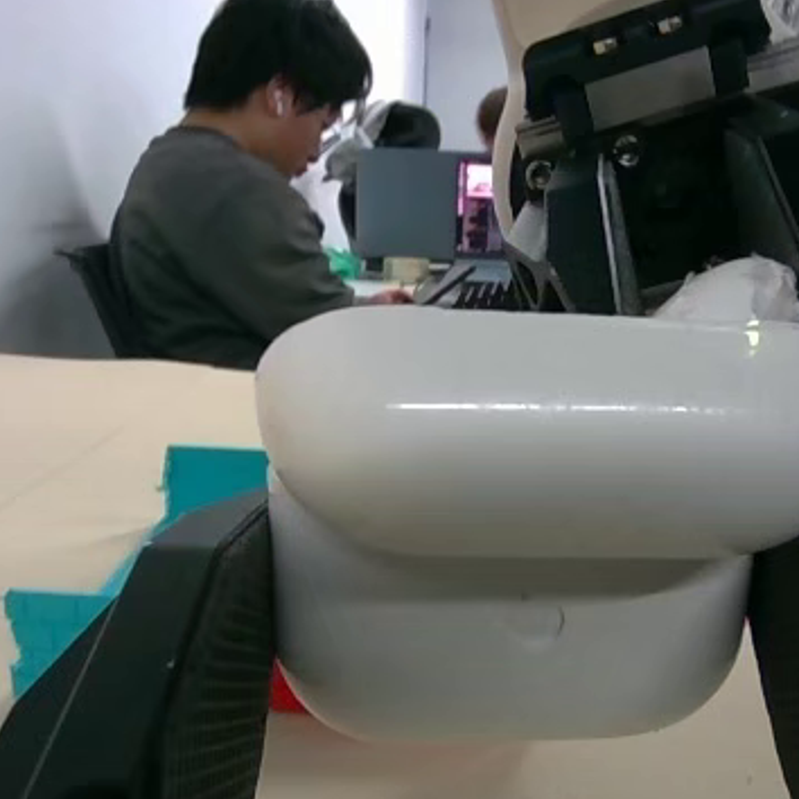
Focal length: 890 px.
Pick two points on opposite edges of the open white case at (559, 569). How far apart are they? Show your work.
Physical span ≈ 4.3 cm
Opposite edges: (557, 739), (564, 317)
Span in pixels = √((564 − 557)² + (739 − 317)²) = 422 px
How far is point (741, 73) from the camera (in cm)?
14.1
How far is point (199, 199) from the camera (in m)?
0.976
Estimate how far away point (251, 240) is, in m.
0.961
